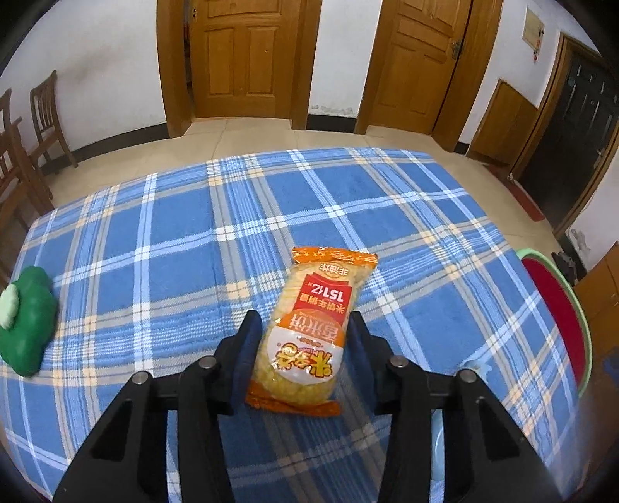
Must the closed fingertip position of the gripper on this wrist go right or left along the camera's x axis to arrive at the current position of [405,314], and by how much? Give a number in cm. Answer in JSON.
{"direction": "right", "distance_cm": 6.2}

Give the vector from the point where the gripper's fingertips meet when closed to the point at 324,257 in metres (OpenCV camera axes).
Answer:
(0.011, -0.034, 0.007)

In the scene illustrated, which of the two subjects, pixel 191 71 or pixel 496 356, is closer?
pixel 496 356

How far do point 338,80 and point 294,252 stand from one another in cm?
157.1

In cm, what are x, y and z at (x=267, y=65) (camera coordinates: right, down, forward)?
(-27.7, -132.6, 125.4)

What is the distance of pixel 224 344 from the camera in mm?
89

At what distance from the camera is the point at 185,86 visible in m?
1.227

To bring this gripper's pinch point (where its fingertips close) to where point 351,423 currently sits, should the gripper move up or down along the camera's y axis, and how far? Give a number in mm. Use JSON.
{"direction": "down", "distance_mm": 50}

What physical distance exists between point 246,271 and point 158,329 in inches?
2.64

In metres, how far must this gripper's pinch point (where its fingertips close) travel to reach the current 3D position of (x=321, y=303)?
0.023

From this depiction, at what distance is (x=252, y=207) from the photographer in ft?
0.594

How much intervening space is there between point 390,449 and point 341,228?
151 mm

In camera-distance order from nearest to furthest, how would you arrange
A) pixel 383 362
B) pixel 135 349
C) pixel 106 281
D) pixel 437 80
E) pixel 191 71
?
pixel 383 362, pixel 135 349, pixel 106 281, pixel 191 71, pixel 437 80

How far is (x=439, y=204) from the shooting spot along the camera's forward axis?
21.4cm

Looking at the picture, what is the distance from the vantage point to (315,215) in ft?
0.597

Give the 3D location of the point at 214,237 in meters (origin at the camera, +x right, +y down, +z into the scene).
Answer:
(-0.066, -0.013, 0.160)

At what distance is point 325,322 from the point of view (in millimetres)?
106

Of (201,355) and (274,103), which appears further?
(274,103)

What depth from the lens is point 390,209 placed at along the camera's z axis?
0.196 metres

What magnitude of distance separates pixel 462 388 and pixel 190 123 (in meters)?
2.028

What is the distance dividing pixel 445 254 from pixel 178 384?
19.6 centimetres

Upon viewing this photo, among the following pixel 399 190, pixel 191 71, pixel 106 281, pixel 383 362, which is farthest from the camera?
pixel 191 71

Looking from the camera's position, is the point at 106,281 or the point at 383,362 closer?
the point at 383,362

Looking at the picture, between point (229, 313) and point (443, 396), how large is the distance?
114mm

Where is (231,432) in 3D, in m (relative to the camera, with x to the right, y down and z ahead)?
(-0.037, 0.086, 0.089)

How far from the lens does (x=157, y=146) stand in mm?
1285

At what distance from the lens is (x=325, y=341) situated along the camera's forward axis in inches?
3.94
